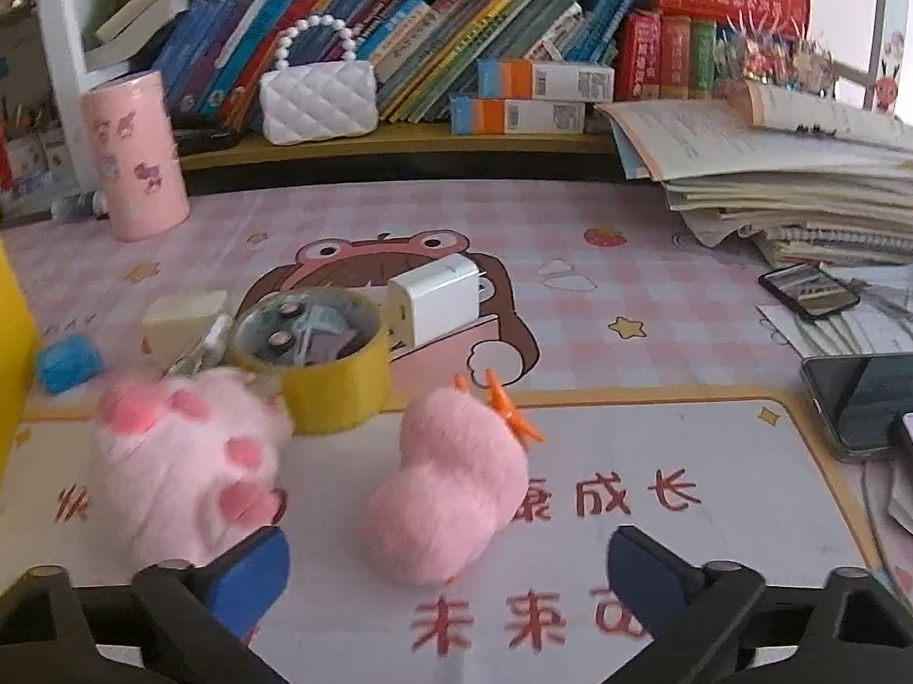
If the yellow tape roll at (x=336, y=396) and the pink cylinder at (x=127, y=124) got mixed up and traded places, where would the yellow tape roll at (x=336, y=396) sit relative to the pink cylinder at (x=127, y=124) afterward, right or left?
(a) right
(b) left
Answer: b
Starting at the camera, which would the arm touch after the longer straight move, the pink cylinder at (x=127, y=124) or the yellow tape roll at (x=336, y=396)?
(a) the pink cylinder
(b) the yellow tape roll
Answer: a
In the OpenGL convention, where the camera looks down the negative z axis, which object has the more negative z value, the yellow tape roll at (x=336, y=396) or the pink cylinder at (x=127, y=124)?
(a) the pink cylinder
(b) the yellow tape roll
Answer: a
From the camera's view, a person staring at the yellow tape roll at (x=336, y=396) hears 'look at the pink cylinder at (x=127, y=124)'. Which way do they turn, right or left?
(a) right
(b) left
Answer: b
